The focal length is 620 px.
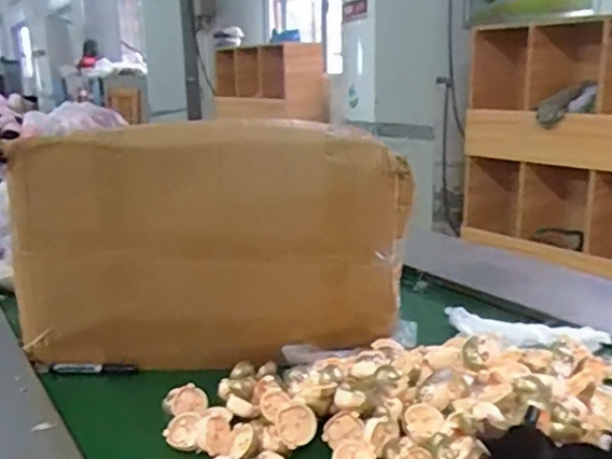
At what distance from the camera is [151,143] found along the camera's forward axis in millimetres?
866

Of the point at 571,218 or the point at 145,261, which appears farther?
the point at 571,218

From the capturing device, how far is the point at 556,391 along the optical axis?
751 mm

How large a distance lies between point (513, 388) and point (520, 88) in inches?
90.46

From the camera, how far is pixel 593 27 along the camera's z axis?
2.38 metres

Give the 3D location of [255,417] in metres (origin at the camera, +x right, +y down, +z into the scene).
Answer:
(-0.065, 0.246, 0.805)

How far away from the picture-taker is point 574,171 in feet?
8.41

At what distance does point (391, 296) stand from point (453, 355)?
129 mm

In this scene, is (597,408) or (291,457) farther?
(597,408)

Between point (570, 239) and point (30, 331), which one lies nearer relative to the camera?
point (30, 331)

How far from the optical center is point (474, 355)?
31.17 inches

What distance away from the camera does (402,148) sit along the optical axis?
9.278ft

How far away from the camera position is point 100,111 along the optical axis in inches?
77.77

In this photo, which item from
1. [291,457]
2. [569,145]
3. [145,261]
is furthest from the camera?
[569,145]

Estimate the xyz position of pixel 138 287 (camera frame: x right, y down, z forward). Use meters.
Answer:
(-0.257, 0.088, 0.944)

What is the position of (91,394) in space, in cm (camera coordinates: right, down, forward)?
(-32.6, 25.1, 93.5)

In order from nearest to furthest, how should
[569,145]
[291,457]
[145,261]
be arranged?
[291,457] < [145,261] < [569,145]

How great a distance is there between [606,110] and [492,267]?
124.6cm

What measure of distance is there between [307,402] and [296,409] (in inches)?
1.30

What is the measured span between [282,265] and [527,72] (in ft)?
6.97

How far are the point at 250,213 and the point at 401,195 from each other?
0.23 metres

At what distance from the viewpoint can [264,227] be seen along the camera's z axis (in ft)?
3.04

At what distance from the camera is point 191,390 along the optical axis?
847 millimetres
